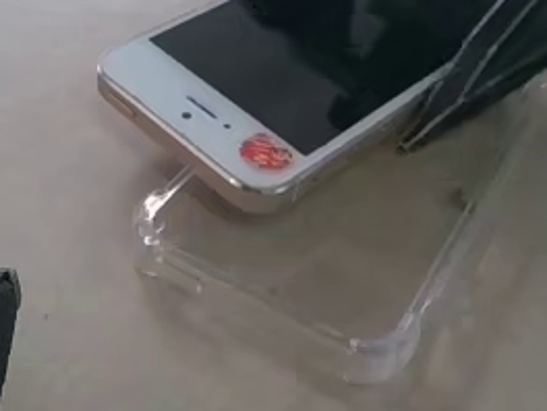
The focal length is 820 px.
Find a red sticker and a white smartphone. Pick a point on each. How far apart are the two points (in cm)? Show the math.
Red sticker: pixel (260, 148), depth ~ 16.9 cm
White smartphone: pixel (264, 86), depth ~ 18.1 cm
Gap across the image ~ 1.5 cm
Depth gap = 18.1 - 16.9 = 1.2 cm
Straight-line distance = sqrt(gap across the image**2 + depth gap**2) = sqrt(1.5**2 + 1.2**2) = 1.9 cm
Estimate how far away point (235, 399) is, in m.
0.145
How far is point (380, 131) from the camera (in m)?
0.179
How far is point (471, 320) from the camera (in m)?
0.158
